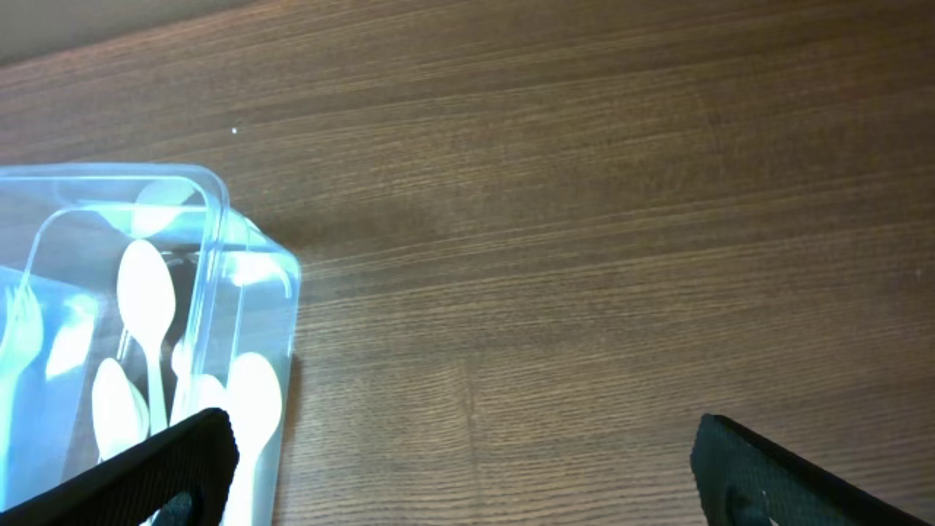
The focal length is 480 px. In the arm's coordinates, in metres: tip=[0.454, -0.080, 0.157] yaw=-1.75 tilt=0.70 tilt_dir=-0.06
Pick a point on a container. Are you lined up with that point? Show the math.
Container: pixel (79, 209)
Spot straight below the gripper: (493, 407)
Offset right in the picture ≈ -0.212 m
Offset up in the picture ≈ 0.097 m
Picture right, in the arm's axes = (cos(yaw), sin(yaw)) = (cos(-1.75), sin(-1.75)) = (-0.178, -0.984)
Picture up, in the arm's axes = (-sin(yaw), cos(yaw)) = (0.984, -0.178)
Move = offset right · picture right + offset up · picture up = -0.212 · (-0.178, -0.984) + 0.097 · (0.984, -0.178) = (0.133, 0.191) m
Goal = tip + move = (0.454, -0.080) + (0.133, 0.191) = (0.587, 0.111) m
Length of the move = √(0.133² + 0.191²) = 0.233 m
Lined up (within 0.02 m)? 0.233 ≥ 0.02, so no
